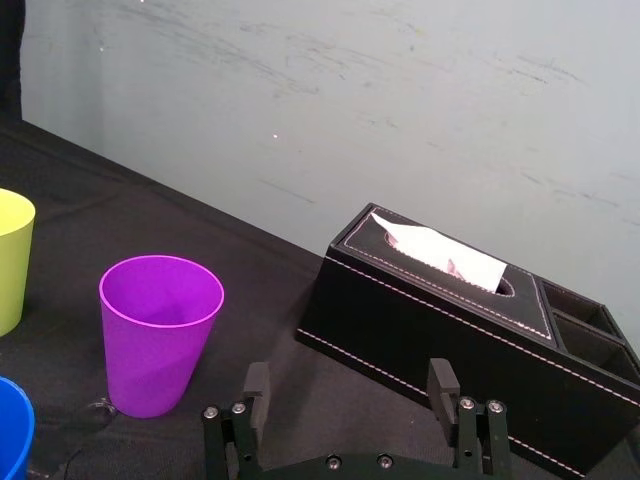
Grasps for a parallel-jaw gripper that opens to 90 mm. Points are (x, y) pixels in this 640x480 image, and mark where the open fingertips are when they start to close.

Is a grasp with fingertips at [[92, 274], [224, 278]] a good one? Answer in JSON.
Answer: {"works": false, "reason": "misses"}

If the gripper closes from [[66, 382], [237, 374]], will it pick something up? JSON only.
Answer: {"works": false, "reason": "slips"}

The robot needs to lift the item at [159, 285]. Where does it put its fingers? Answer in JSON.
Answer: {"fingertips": [[75, 322], [233, 332]]}

